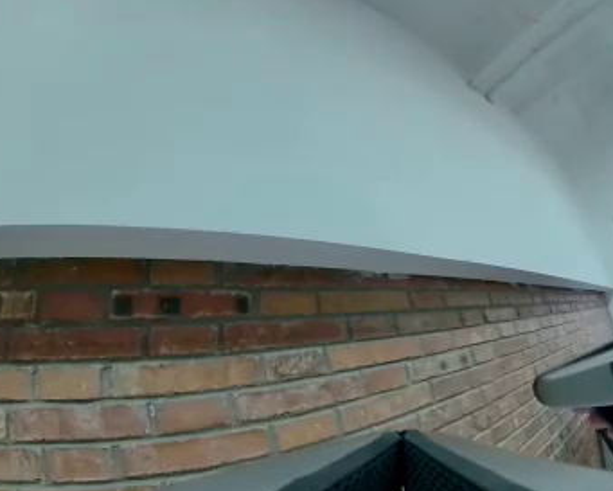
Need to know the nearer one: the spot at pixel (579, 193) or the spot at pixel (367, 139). spot at pixel (367, 139)
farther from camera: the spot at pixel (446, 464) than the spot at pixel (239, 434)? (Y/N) N.
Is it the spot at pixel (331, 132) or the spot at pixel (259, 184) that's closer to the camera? spot at pixel (259, 184)
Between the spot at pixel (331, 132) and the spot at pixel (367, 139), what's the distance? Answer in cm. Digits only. 9.5
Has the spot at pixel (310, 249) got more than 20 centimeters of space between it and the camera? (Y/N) Y.
